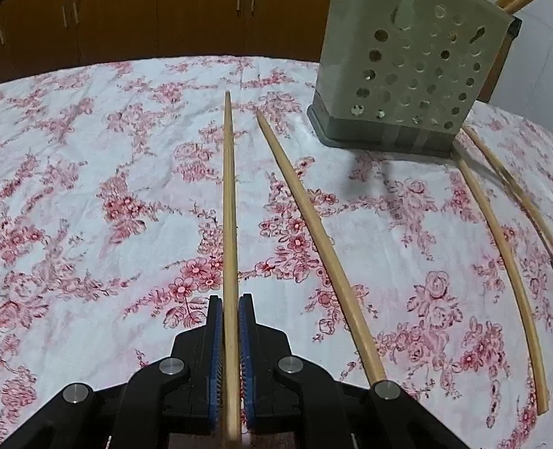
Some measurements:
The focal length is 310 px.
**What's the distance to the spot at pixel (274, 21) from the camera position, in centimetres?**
113 cm

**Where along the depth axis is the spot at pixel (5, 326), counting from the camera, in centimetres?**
10 cm

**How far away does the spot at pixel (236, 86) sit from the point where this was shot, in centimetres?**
26 cm

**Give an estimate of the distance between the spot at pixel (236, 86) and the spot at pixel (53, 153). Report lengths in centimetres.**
17 cm

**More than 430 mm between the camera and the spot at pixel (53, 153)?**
nope

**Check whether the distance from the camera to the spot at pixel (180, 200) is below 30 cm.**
yep

